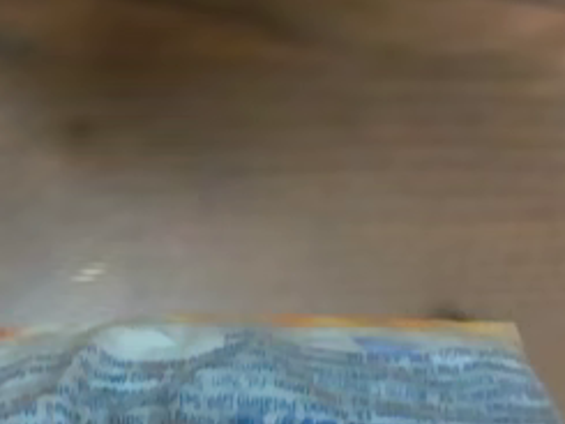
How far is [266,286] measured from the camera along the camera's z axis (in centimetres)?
19.0

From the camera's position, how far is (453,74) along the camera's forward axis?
192mm

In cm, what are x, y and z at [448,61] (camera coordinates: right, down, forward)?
(4.0, -3.6, 19.2)

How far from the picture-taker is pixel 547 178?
0.202 metres

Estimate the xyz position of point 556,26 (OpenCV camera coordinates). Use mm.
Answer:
(66, -45, 196)

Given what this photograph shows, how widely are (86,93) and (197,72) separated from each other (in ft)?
0.086

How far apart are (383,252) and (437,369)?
12.3cm

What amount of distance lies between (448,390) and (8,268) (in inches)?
5.27

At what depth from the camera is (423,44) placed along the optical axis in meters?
0.190

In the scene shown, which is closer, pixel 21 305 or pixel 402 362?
pixel 402 362

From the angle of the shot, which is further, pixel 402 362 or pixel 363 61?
pixel 363 61

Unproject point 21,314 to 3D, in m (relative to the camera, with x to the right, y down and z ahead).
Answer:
(-0.064, 0.025, 0.178)

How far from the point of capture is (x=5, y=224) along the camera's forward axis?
0.571 ft

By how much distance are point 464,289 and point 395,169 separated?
0.124 feet

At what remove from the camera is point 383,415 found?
0.064 meters

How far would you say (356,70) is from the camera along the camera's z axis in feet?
0.613

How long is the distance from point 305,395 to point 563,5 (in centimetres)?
15.9

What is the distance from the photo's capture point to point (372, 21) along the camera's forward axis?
186mm

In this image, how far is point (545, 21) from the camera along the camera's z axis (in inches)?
7.69

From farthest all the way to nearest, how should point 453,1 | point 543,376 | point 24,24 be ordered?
point 543,376 > point 453,1 > point 24,24

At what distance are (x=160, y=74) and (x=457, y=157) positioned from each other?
7.7 centimetres

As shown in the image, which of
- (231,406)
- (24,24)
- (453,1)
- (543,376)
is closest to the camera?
(231,406)
